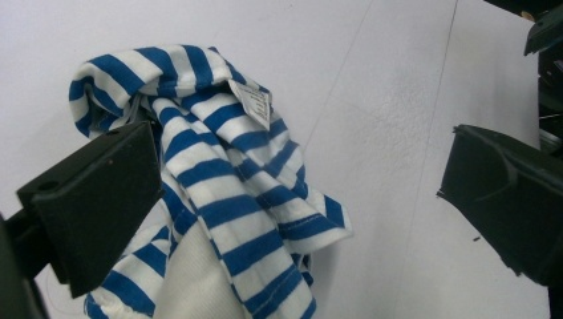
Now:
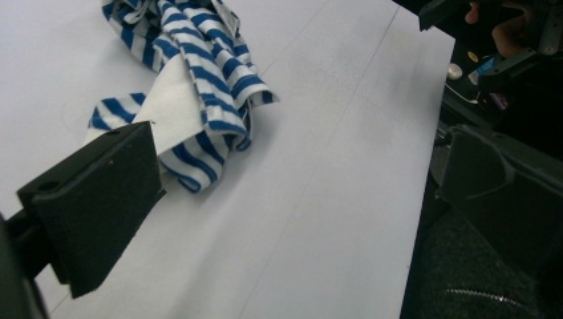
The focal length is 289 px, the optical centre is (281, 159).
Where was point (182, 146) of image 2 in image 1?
out of view
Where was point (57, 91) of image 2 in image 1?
hidden
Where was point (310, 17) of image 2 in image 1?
[351, 38]
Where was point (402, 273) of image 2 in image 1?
out of view
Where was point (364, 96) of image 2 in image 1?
[441, 146]
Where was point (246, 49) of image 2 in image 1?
[283, 126]
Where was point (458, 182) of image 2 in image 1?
on the gripper
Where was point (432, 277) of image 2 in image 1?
out of view
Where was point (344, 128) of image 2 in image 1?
[424, 206]
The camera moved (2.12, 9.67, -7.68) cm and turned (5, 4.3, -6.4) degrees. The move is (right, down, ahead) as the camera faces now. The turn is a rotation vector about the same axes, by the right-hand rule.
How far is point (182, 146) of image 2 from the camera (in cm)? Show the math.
Same point in image 1: out of view, so can't triangulate
Depth ≈ 20.2 cm
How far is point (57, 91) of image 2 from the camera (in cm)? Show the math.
Same point in image 1: hidden, so can't triangulate
Depth ≈ 21.7 cm
